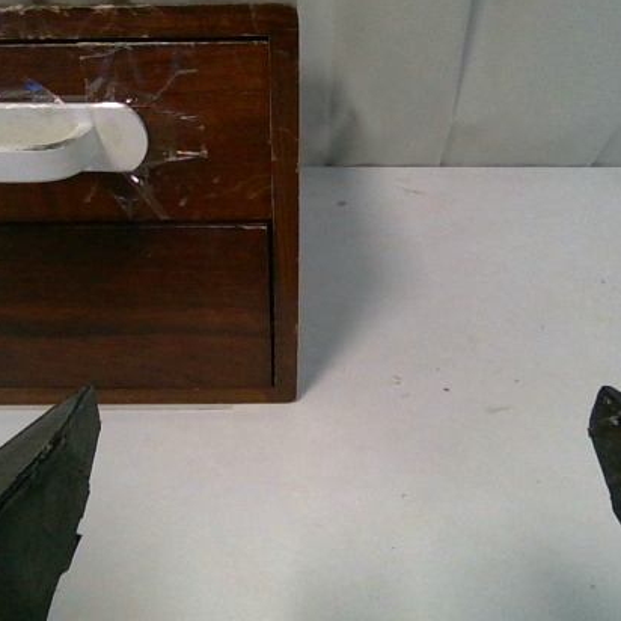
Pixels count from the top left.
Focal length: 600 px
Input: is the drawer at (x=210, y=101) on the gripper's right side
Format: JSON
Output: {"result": false}
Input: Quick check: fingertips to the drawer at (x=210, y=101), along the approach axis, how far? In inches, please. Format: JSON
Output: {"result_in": 6.9}
